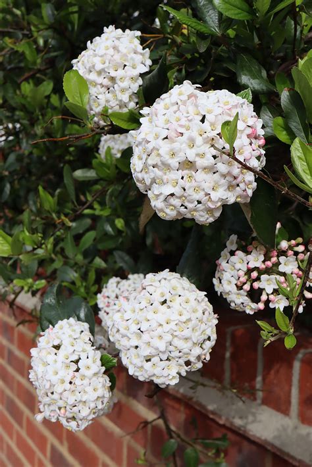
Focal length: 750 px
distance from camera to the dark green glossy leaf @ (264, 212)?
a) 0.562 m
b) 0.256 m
a

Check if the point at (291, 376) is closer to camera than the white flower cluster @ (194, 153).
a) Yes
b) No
b

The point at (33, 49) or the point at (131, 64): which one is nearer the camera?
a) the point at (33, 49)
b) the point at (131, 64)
b

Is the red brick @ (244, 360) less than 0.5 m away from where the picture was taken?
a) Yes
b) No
b

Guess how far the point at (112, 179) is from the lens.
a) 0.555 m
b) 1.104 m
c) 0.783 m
c

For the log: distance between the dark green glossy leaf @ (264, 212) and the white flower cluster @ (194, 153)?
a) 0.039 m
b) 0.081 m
b

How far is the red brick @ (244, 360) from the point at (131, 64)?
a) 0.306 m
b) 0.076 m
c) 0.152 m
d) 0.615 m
a

